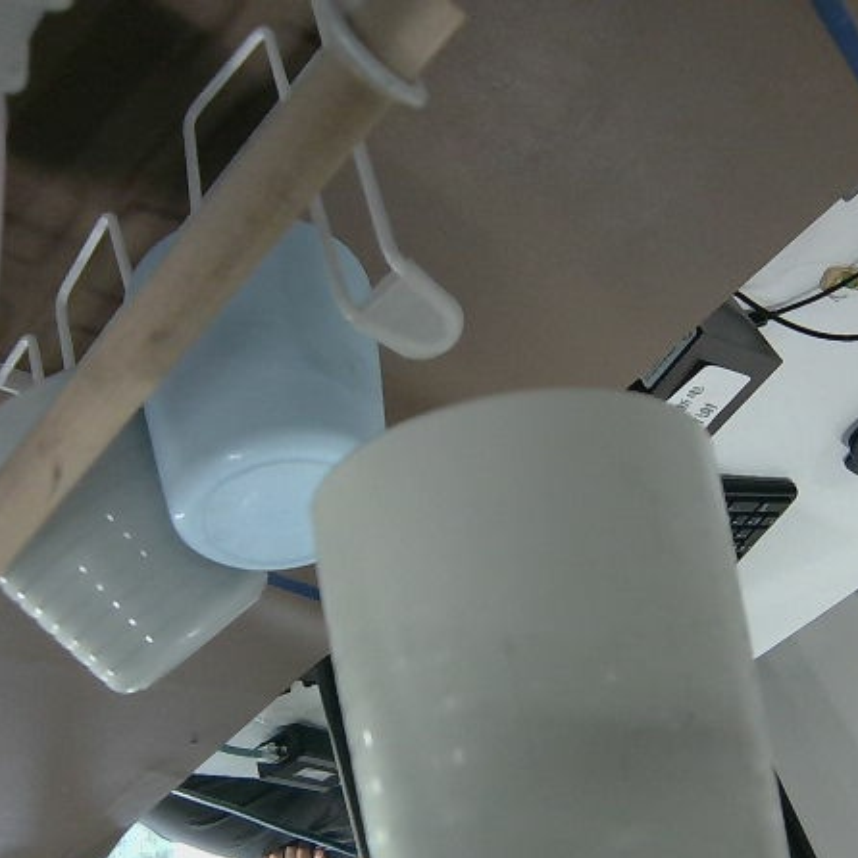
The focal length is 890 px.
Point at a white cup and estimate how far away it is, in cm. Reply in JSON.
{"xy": [531, 587], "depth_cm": 11.4}
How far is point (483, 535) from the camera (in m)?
0.117
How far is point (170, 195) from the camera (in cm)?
32.8
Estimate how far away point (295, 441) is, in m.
0.217
